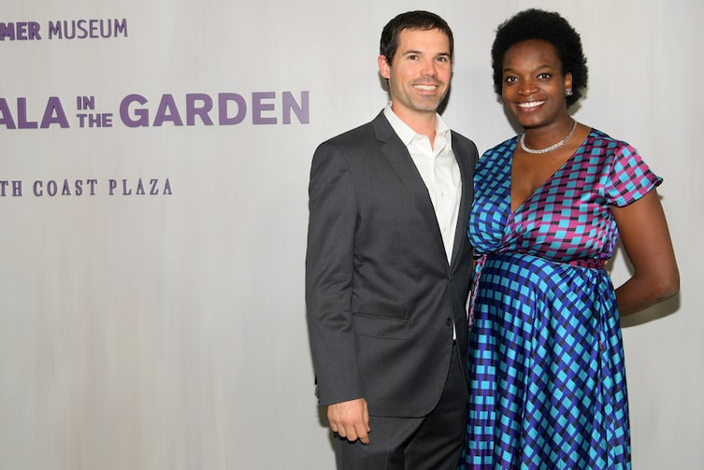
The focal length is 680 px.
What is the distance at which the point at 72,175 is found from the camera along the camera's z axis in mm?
2615

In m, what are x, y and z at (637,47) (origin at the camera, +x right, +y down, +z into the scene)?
(1.02, -0.67, 2.46)

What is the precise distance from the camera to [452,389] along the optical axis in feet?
6.31

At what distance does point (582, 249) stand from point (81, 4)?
2018mm

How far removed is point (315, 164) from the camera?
181cm

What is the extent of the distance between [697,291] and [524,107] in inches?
45.3

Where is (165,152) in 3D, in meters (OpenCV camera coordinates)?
(-0.71, -0.31, 2.58)

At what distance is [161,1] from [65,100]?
528mm

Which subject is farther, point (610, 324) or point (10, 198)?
point (10, 198)

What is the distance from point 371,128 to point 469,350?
685mm

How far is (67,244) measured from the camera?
8.68ft

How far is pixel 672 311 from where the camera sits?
8.38 feet

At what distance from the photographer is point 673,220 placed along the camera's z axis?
2522mm

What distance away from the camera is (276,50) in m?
2.53

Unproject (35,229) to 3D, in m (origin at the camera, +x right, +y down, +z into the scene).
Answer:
(-1.24, -0.02, 2.65)

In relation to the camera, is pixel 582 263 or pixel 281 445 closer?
pixel 582 263

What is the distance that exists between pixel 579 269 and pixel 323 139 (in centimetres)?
112

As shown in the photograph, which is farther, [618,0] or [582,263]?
[618,0]

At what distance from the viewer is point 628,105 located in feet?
8.14

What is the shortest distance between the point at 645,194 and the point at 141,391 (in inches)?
77.0

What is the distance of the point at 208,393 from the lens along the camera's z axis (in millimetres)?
2646
